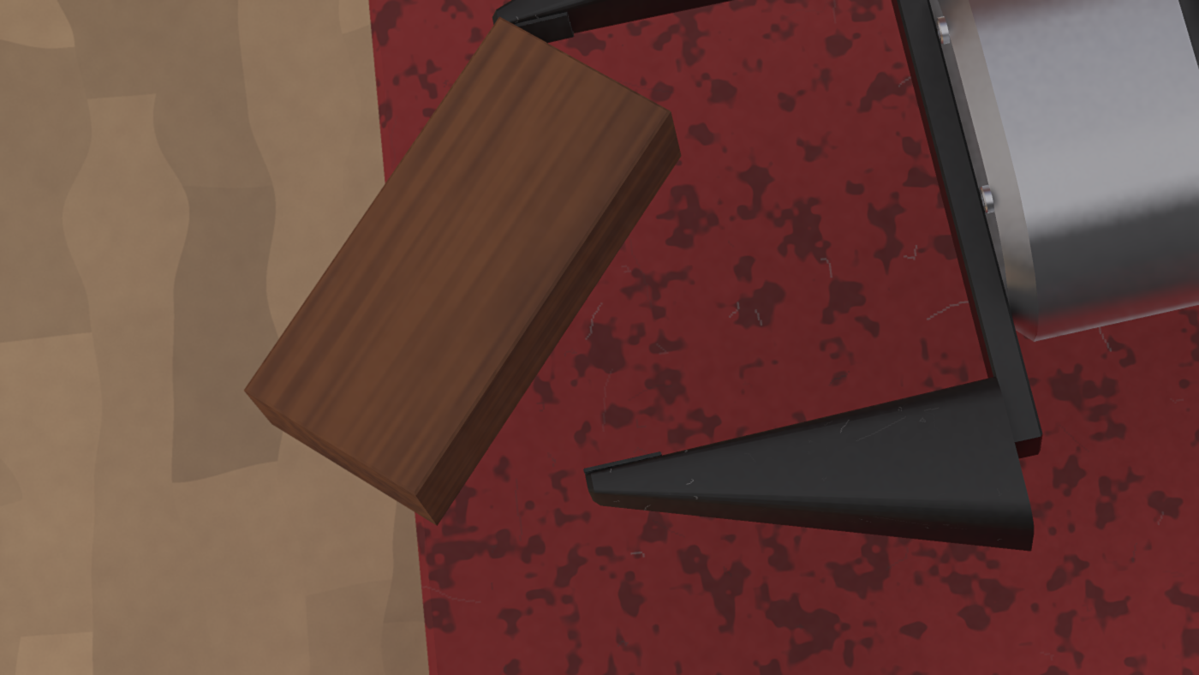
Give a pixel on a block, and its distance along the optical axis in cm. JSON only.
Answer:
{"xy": [467, 269], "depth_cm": 50.8}

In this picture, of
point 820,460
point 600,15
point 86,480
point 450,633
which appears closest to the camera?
point 820,460

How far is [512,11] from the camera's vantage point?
1.738 feet

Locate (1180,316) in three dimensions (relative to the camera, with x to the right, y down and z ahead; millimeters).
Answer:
(135, -5, 632)

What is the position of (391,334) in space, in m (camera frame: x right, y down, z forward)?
(-0.038, -0.001, 0.505)

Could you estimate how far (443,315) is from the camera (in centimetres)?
50.5

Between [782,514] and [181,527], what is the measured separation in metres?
0.86

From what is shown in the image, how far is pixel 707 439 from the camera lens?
0.63 meters

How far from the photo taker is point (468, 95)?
1.701 ft

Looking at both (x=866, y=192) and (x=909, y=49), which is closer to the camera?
(x=909, y=49)

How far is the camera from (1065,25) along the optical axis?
19.32 inches

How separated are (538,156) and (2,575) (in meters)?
0.86

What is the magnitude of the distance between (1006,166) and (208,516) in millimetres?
882

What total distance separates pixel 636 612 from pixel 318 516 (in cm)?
71.6

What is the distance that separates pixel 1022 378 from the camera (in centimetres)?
49.5

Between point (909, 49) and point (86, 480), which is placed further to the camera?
point (86, 480)

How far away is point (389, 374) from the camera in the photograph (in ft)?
1.65

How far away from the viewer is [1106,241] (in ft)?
1.59
